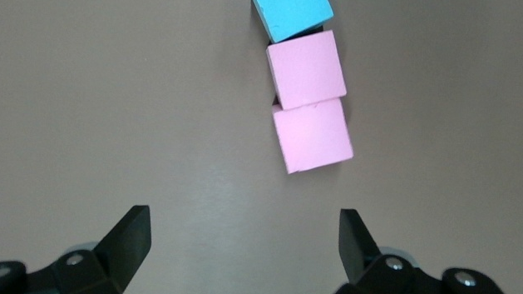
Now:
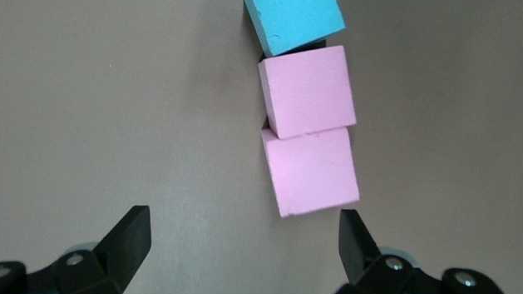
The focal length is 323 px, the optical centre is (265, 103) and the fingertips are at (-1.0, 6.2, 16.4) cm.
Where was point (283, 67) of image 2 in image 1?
[284, 52]
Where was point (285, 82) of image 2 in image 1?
[286, 64]
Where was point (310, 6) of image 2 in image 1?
out of view
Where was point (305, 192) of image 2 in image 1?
[307, 152]
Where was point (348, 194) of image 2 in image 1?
[344, 153]
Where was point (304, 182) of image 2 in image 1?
[306, 144]
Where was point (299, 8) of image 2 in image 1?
[294, 2]
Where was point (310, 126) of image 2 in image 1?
[309, 98]
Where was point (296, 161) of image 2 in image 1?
[299, 127]
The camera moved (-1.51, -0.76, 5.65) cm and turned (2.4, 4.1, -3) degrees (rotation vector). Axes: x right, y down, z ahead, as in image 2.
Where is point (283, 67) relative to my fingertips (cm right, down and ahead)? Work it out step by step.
Match in image 1: (284, 52)
Lens distortion: small
Corrected for the turn = (284, 52) rotated by (-2.4, -4.1, 3) degrees = (263, 66)
Disparity in x = 263 - 283 = -20 px
Pixels from centre = 263 - 265 = -2 px
Depth = (focal length * move right - pixels from centre * move ahead) / disparity = (323 * (-1.51) - (-2) * 5.65) / (-20) = (-487.73 - (-11.3)) / (-20) = -476.43 / (-20) = 23.8 cm
Right of the camera = (x - centre x) * depth / focal length = (283 - 265) * 23.8 / 323 = 1.3 cm
Down from the camera = (y - centre y) * depth / focal length = (67 - 103) * 23.8 / 323 = -2.7 cm
From the fingertips = (right, down, depth) - fingertips = (1.3, -2.7, 23.8) - (-1.0, 6.2, 16.4) = (2.3, -8.9, 7.4) cm
Would closing now pinch that exact spot? no
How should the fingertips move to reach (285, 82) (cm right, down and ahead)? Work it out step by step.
Match in image 1: (286, 64)
Lens distortion: small
Corrected for the turn = (286, 64) rotated by (-2.4, -4.1, 3) degrees = (264, 78)
Disparity in x = 264 - 285 = -21 px
Pixels from centre = 264 - 265 = -1 px
Depth = (focal length * move right - pixels from centre * move ahead) / disparity = (323 * (-1.51) - (-1) * 5.65) / (-21) = (-487.73 - (-5.65)) / (-21) = -482.08 / (-21) = 23.0 cm
Right of the camera = (x - centre x) * depth / focal length = (285 - 265) * 23.0 / 323 = 1.4 cm
Down from the camera = (y - centre y) * depth / focal length = (82 - 103) * 23.0 / 323 = -1.5 cm
From the fingertips = (right, down, depth) - fingertips = (1.4, -1.5, 23.0) - (-1.0, 6.2, 16.4) = (2.4, -7.7, 6.6) cm
Would closing now pinch that exact spot? no
